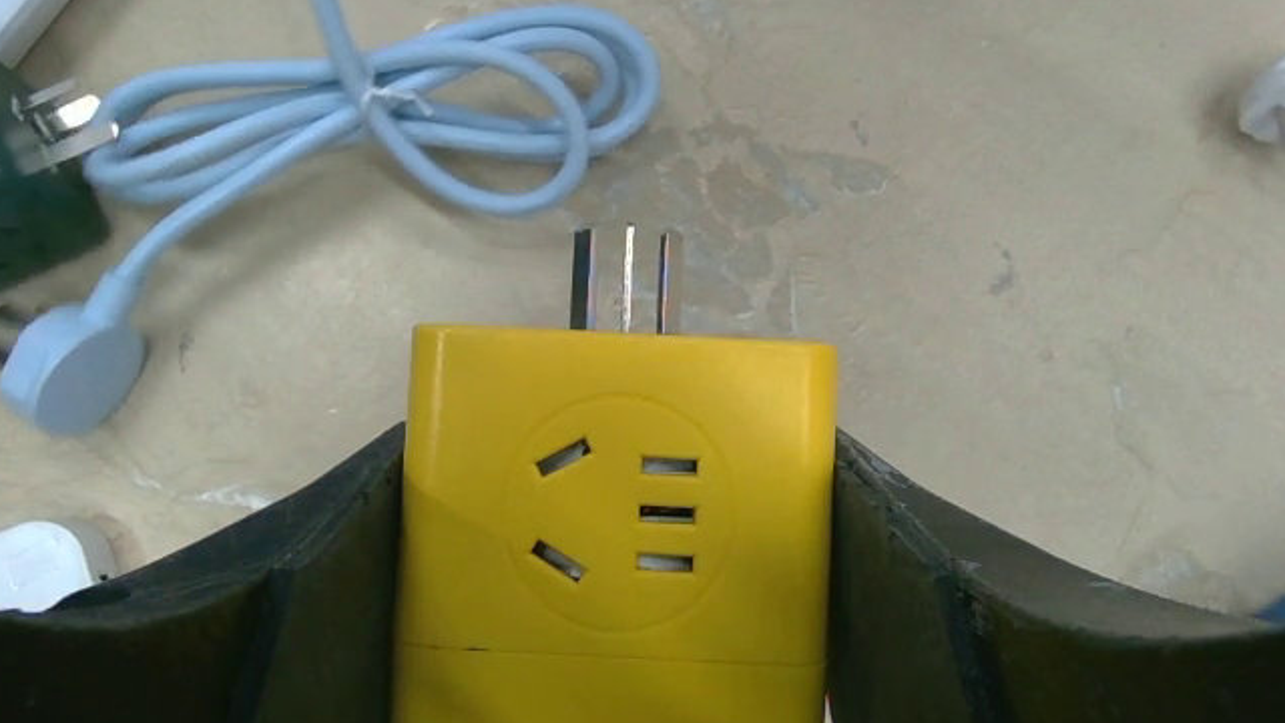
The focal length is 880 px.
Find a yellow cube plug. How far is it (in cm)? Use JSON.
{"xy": [615, 557], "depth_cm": 11.4}
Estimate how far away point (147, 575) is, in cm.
8.2
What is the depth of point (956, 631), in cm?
7.6
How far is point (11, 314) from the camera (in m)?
0.270
